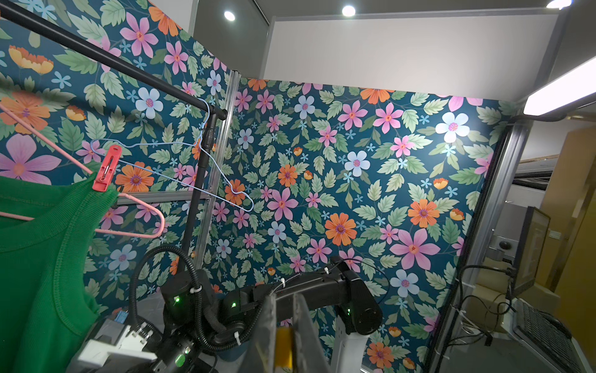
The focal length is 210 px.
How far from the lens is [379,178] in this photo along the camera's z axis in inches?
28.52

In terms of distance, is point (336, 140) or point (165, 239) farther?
point (165, 239)

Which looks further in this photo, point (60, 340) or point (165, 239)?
point (165, 239)

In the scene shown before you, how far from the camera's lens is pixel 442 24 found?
2.234ft

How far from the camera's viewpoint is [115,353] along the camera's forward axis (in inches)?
10.91

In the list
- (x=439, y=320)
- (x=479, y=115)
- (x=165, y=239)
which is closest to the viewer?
(x=479, y=115)

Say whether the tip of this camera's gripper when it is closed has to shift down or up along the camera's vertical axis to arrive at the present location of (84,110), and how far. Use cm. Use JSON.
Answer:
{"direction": "up", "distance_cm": 23.3}

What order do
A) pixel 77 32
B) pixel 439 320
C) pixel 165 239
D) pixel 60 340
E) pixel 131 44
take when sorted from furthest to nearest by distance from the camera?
pixel 165 239
pixel 439 320
pixel 131 44
pixel 77 32
pixel 60 340

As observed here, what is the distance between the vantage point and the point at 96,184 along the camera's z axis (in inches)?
9.42

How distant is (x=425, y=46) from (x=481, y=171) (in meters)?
0.42

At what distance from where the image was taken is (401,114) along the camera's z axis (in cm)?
68.9

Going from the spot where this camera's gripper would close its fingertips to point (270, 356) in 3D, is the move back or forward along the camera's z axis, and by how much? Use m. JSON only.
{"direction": "back", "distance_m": 0.033}

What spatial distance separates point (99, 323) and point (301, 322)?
362mm

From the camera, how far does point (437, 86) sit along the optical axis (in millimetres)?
681

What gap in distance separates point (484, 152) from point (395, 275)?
0.45m

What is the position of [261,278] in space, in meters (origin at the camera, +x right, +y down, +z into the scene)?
(-0.120, 0.380, 0.936)

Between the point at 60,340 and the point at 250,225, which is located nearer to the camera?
the point at 60,340

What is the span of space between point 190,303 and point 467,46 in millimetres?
989

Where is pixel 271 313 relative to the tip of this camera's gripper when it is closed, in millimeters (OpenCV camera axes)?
(-6, -5, -15)

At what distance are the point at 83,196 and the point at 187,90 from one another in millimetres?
633

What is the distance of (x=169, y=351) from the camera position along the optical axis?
12.25 inches

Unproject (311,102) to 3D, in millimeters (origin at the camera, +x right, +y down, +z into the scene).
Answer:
(90, -311, 807)

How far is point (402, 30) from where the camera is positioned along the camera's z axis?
2.388 ft

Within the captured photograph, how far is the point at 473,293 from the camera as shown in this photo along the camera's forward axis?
0.62m

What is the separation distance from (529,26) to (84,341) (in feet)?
3.90

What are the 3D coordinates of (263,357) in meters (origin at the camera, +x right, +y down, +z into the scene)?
(-0.007, 0.046, 0.060)

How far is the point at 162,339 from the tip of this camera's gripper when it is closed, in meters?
0.35
